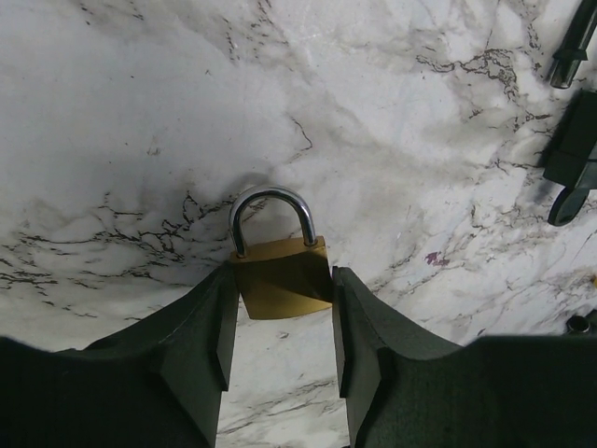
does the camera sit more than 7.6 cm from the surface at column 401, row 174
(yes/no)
Yes

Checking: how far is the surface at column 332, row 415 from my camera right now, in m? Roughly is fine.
0.28 m from the camera.

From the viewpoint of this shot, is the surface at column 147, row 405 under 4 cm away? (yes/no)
No

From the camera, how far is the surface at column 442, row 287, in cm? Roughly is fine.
24 cm from the camera.

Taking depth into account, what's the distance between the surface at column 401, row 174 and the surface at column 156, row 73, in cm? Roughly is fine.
Best guess: 11 cm.

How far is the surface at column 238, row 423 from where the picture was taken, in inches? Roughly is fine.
Its depth is about 9 in.

